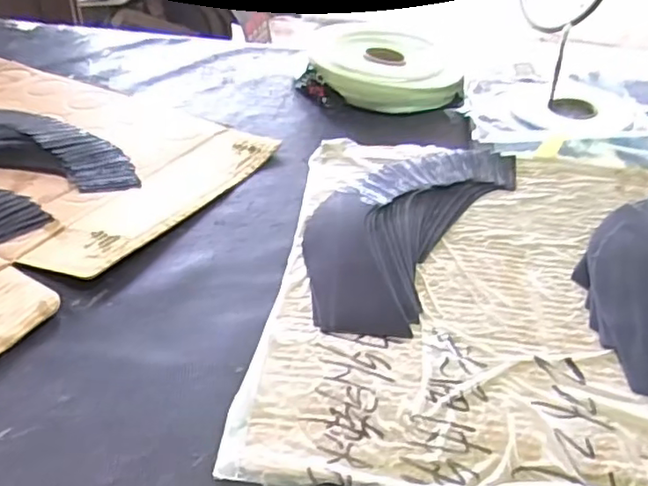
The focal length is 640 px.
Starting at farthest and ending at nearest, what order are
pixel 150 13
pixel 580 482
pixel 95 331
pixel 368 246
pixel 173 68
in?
pixel 150 13 > pixel 173 68 > pixel 368 246 > pixel 95 331 > pixel 580 482

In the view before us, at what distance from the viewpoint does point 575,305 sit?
0.440 metres

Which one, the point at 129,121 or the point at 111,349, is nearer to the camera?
the point at 111,349

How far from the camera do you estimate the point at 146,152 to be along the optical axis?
1.977 ft

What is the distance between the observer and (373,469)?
332 millimetres

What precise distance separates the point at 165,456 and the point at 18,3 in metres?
1.872

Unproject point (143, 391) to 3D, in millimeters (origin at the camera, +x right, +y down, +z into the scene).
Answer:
(-105, 86, 371)

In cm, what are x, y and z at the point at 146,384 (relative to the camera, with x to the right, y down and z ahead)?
(-10.4, 8.3, 37.4)

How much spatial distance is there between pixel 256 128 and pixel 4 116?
252mm

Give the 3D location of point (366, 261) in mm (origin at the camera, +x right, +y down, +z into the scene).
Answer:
(30, 13, 452)

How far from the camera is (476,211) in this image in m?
0.514

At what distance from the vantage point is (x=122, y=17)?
2434 millimetres

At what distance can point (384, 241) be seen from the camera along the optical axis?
46.9cm

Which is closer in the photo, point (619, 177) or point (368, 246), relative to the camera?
point (368, 246)

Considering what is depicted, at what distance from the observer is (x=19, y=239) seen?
1.612ft

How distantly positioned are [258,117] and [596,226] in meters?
0.356

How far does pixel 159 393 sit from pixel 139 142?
32.1 cm

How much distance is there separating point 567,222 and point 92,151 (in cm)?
42.1

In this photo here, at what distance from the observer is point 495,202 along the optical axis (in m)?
0.524

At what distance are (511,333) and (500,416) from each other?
0.072 metres

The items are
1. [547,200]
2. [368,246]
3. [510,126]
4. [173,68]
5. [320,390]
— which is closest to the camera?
[320,390]

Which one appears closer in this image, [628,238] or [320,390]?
[320,390]

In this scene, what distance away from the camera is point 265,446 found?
1.116ft
